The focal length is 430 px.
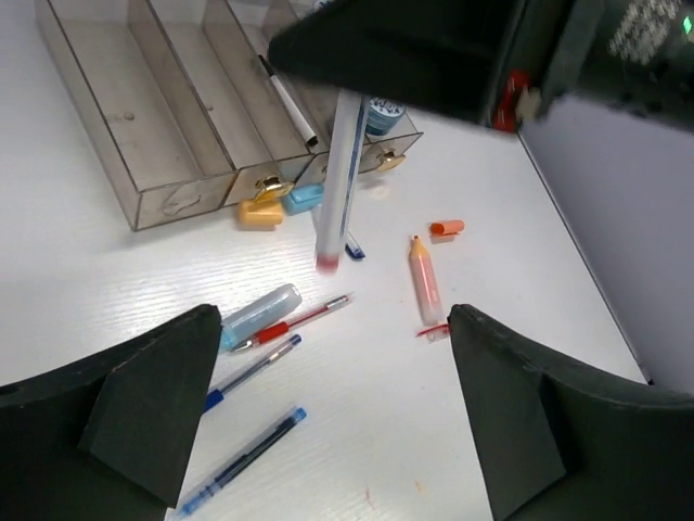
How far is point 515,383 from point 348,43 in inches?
5.05

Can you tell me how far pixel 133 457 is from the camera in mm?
92

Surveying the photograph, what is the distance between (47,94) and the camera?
0.356m

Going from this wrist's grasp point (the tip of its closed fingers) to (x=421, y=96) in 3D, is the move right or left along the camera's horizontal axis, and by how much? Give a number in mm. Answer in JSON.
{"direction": "right", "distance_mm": 32}

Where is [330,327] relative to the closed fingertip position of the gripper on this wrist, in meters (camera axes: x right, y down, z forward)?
(-0.013, 0.041, 0.254)

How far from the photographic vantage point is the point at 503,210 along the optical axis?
62.0 cm

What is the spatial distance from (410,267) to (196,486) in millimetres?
300

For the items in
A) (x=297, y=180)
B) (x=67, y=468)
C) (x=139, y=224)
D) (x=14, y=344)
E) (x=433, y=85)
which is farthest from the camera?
(x=297, y=180)

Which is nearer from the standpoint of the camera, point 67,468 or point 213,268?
point 67,468

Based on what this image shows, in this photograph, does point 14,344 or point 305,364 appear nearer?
point 14,344

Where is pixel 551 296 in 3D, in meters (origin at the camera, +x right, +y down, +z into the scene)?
(0.284, 0.042, 0.595)

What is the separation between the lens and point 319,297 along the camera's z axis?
0.410m

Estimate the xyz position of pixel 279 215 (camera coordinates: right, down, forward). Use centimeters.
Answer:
(-6.8, -4.9, 40.5)

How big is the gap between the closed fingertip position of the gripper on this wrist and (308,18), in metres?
0.106

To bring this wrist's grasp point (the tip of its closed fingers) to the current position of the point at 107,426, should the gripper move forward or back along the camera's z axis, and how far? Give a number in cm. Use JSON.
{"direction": "back", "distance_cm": 6.7}

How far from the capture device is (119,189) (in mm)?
334

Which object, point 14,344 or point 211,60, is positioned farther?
point 211,60

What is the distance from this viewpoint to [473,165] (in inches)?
24.65

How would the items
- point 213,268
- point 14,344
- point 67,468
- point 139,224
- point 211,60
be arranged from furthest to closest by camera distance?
point 211,60, point 213,268, point 139,224, point 14,344, point 67,468

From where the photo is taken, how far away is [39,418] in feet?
0.211

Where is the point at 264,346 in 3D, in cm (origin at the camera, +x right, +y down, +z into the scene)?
(-7.4, 6.8, 36.4)

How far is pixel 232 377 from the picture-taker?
0.341m

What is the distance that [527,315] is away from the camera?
554 mm

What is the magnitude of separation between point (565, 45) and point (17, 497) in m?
0.181

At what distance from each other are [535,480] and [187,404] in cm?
9.1

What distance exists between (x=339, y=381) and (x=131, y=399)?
0.308 metres
